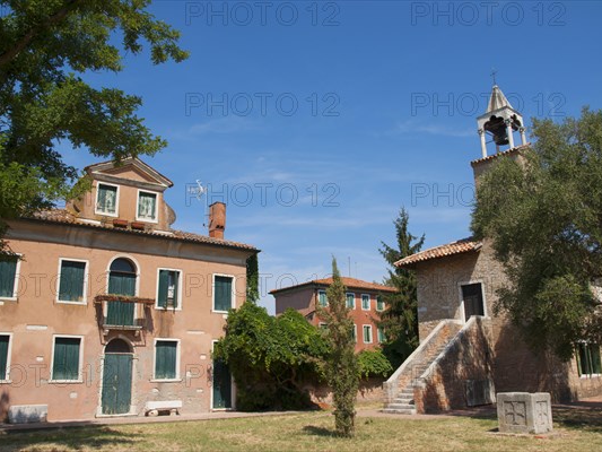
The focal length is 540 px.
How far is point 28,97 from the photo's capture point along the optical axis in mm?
12130

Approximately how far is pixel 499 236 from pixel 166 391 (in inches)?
545

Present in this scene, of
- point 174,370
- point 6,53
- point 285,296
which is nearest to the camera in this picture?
point 6,53

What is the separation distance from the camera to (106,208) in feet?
72.0

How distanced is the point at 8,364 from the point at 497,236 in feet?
56.0

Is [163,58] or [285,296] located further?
[285,296]

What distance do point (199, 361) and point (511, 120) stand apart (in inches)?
742

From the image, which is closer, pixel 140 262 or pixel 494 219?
pixel 494 219

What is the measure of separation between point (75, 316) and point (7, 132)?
1005cm

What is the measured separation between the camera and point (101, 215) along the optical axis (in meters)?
21.7

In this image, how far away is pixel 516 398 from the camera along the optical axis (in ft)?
43.6

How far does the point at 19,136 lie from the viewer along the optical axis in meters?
11.7

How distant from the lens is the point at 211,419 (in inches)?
724

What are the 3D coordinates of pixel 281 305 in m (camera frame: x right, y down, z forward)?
(-1.76, 7.28, 49.08)

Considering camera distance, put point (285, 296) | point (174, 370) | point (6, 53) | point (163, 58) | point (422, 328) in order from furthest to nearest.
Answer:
point (285, 296)
point (422, 328)
point (174, 370)
point (163, 58)
point (6, 53)

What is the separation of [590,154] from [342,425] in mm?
10252

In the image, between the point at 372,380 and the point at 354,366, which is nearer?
the point at 354,366

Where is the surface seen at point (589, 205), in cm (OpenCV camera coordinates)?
(794, -57, 1488)

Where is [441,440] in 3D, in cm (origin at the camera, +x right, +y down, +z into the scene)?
(324, 495, 1246)

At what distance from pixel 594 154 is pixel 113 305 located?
1708 cm

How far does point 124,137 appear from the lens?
12797 millimetres

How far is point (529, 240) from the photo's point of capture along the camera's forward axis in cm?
1582

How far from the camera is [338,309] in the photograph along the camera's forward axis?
43.0ft
